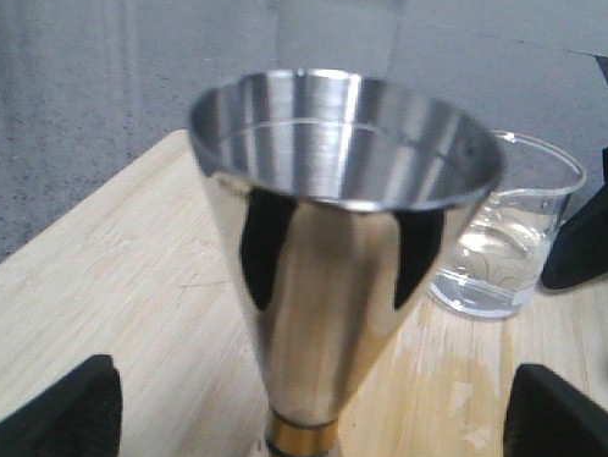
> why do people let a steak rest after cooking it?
resting helps the meat hold on to its juices when it's cut.
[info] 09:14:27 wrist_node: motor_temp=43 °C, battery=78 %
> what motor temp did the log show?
the log showed a motor temp of 43 °c.
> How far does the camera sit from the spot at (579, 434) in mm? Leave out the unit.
90
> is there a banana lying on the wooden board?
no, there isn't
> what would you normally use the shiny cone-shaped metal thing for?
it's normally used for measuring out liquids when mixing drinks.
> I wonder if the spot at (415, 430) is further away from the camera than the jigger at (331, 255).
Yes
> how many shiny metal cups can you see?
there is one shiny metal cup.
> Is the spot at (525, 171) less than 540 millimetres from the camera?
Yes
